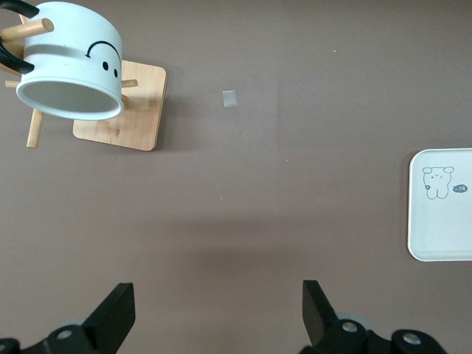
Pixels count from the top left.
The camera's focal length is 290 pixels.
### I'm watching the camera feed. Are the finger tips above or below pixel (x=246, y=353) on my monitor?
Above

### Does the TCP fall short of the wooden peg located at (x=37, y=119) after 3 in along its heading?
Yep

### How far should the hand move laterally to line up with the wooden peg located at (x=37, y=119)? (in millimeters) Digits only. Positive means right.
-217

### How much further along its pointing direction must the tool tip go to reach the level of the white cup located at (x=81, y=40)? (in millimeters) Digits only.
118

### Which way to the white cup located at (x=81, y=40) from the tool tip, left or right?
left

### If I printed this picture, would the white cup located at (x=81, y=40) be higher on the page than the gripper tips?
Yep

